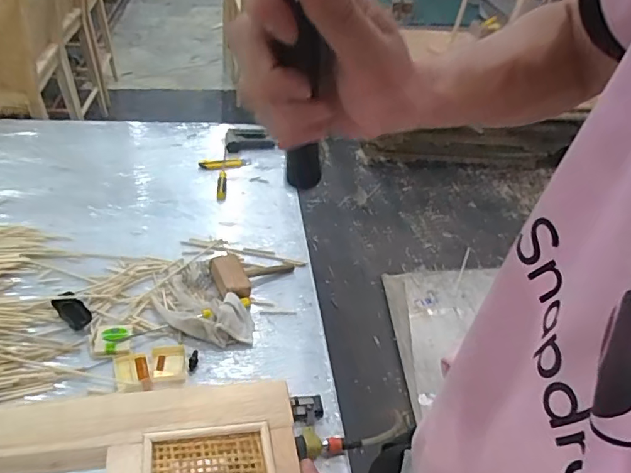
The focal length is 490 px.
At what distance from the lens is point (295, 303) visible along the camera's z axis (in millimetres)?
1180

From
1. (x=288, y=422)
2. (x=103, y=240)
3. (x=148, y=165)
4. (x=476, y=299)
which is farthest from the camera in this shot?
(x=476, y=299)

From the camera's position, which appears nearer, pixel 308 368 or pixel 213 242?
pixel 308 368

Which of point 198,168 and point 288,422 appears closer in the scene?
point 288,422

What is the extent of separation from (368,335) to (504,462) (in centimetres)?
147.1

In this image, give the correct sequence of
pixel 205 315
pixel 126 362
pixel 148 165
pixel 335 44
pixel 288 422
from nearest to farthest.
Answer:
pixel 335 44 → pixel 288 422 → pixel 126 362 → pixel 205 315 → pixel 148 165

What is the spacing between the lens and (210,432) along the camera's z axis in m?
0.35

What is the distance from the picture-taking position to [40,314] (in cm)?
104.5

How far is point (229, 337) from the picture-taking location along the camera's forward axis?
1.06 m

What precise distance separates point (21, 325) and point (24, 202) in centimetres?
50.9

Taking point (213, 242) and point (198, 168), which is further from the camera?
point (198, 168)

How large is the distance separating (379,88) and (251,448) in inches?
10.13

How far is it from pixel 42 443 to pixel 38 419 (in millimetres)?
19

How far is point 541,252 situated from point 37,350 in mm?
989

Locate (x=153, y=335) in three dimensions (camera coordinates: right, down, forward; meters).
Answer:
(-0.353, 0.215, 1.039)

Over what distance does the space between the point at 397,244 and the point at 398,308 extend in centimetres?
43.6

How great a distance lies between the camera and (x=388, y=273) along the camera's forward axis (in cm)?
208.6

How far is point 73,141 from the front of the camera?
1610 millimetres

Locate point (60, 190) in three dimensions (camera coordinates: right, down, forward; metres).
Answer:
(-0.784, -0.143, 1.438)

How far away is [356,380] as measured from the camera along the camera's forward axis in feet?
5.25

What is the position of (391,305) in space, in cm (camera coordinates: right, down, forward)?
(29.1, 26.9, 192.7)

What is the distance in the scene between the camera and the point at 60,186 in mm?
1450

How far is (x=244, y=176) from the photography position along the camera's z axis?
1.58m
